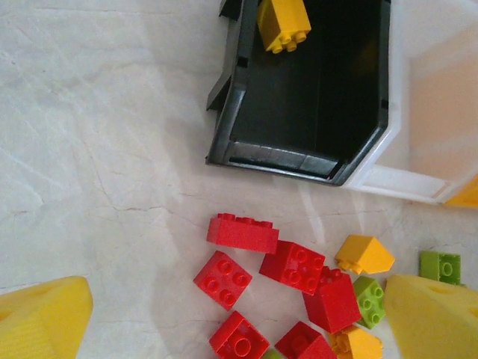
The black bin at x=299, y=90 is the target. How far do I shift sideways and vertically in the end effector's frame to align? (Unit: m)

It's 0.062 meters to the right and 0.027 meters up in the gripper's frame.

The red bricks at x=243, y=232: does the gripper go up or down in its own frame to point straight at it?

You'd move down.

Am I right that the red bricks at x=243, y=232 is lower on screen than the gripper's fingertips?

No.

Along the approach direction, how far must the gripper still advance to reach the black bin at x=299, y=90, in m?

0.224 meters or so.

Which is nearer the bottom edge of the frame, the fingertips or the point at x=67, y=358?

The point at x=67, y=358 is nearer the bottom of the frame than the fingertips.

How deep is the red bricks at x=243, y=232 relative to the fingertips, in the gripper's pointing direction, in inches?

4.3 inches or so.

